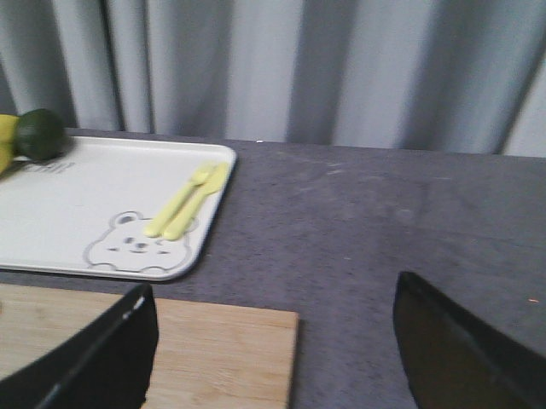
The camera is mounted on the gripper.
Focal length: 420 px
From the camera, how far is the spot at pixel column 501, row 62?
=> About 22.1 inches.
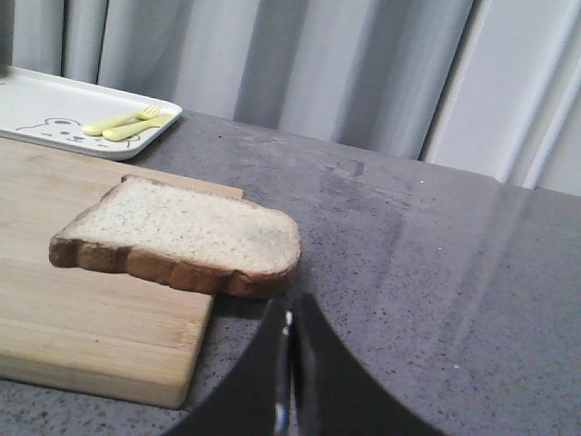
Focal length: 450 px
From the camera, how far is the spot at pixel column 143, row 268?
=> About 9.9 inches.
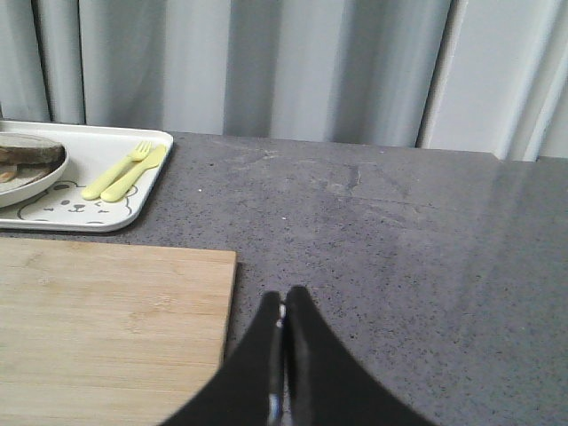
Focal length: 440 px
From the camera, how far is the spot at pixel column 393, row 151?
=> About 27.6 inches.
